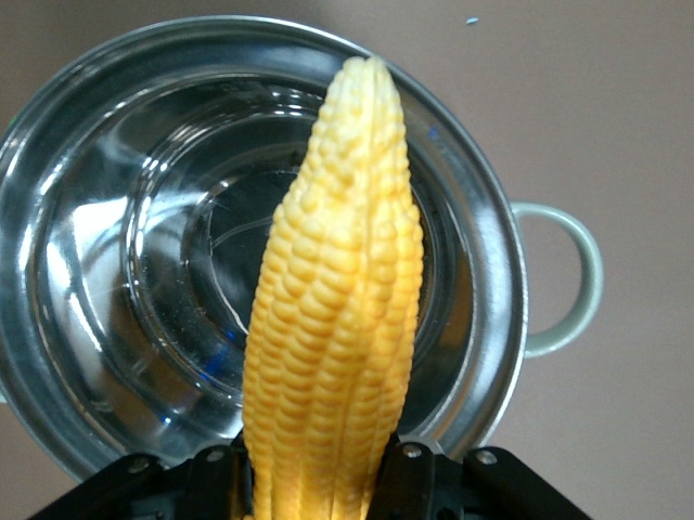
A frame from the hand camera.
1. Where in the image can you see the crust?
I don't see the crust anywhere in the frame.
2. pixel x=111, y=358 vs pixel x=555, y=439, which is further away
pixel x=555, y=439
